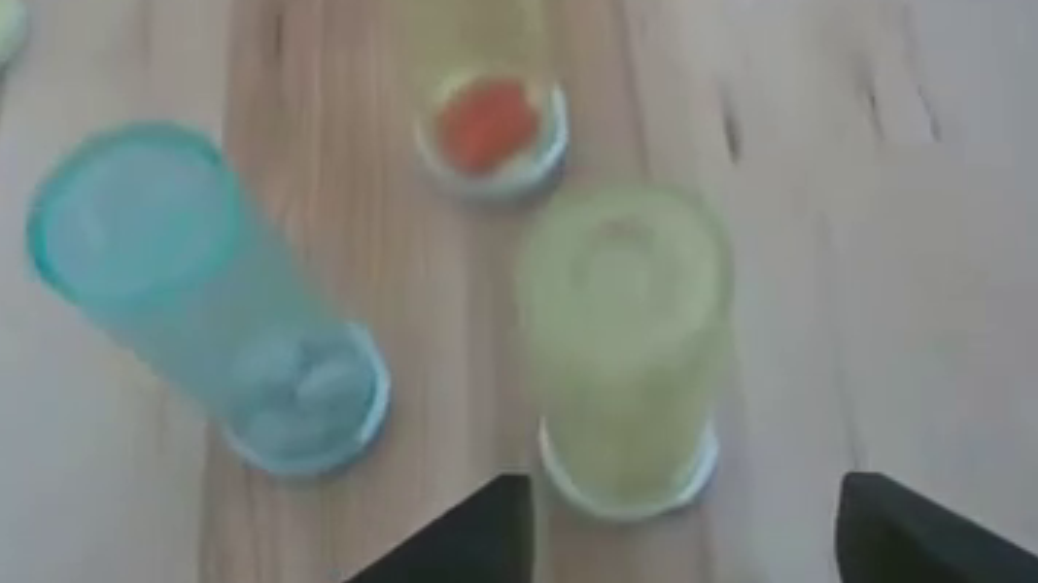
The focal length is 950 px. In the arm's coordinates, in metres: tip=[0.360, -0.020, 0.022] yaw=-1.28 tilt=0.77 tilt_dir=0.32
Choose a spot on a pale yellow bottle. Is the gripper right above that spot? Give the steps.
Pale yellow bottle: pixel (625, 348)
Spot straight below the gripper: (672, 567)
Error right in the picture ~ -0.007 m
Error up in the picture ~ 0.011 m
Picture right, in the arm's axes = (cos(yaw), sin(yaw)) = (cos(-1.28), sin(-1.28)) = (0.287, -0.958)
Picture up, in the arm's axes = (-sin(yaw), cos(yaw)) = (0.958, 0.287)
Move = error right * picture right + error up * picture up = -0.007 * (0.287, -0.958) + 0.011 * (0.958, 0.287) = (0.009, 0.010) m
Target = tip + move = (0.360, -0.020) + (0.009, 0.010) = (0.369, -0.010) m
Length of the move = sqrt(0.009**2 + 0.010**2) = 0.013 m
Lined up (within 0.02 m)? 0.013 < 0.02, so yes
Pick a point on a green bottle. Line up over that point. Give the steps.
Green bottle: pixel (208, 301)
Spot straight below the gripper: (672, 567)
Error right in the picture ~ -0.052 m
Error up in the picture ~ 0.019 m
Picture right, in the arm's axes = (cos(yaw), sin(yaw)) = (cos(-1.28), sin(-1.28)) = (0.287, -0.958)
Picture up, in the arm's axes = (-sin(yaw), cos(yaw)) = (0.958, 0.287)
Move = error right * picture right + error up * picture up = -0.052 * (0.287, -0.958) + 0.019 * (0.958, 0.287) = (0.003, 0.055) m
Target = tip + move = (0.360, -0.020) + (0.003, 0.055) = (0.363, 0.035) m
Length of the move = sqrt(0.003**2 + 0.055**2) = 0.055 m
Lined up before moving (within 0.02 m)? 0.055 >= 0.02, so no
